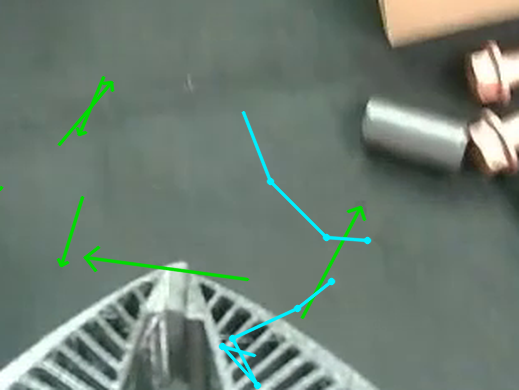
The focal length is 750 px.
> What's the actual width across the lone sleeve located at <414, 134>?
1.8 centimetres
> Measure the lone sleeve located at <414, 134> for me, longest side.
3.5 centimetres
